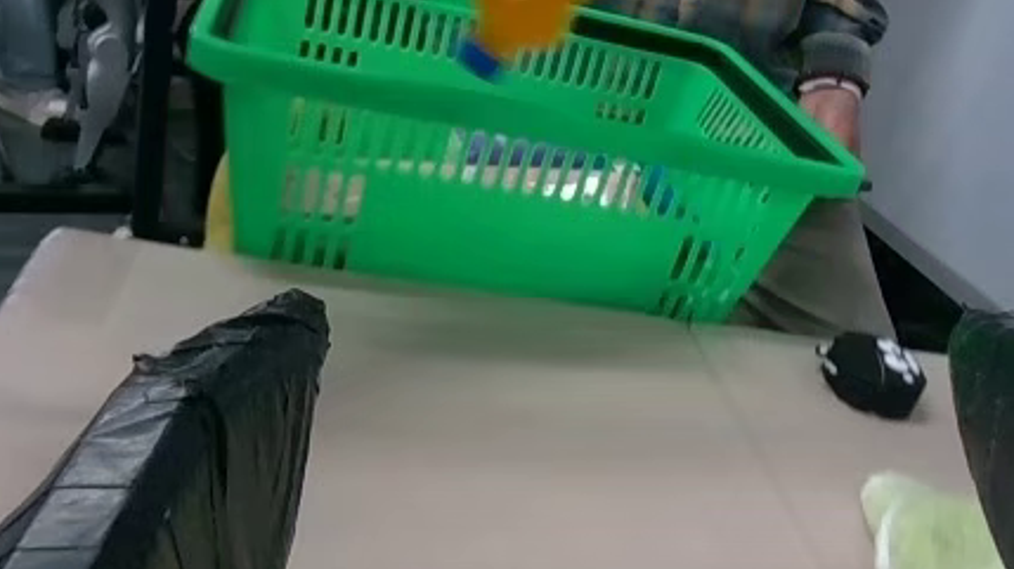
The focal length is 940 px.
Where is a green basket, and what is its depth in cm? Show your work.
Position in the image: (537, 171)
Edge pixels: (228, 88), (804, 209)
Apparent span = √((804 - 228)² + (209 - 88)²) = 589 px
True span ≈ 34.6 cm
Distance from the camera = focal length × true span / apparent span = 940 × 34.6 / 589 = 55.2 cm
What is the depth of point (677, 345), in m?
0.577
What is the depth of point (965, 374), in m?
0.103
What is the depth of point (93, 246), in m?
0.498
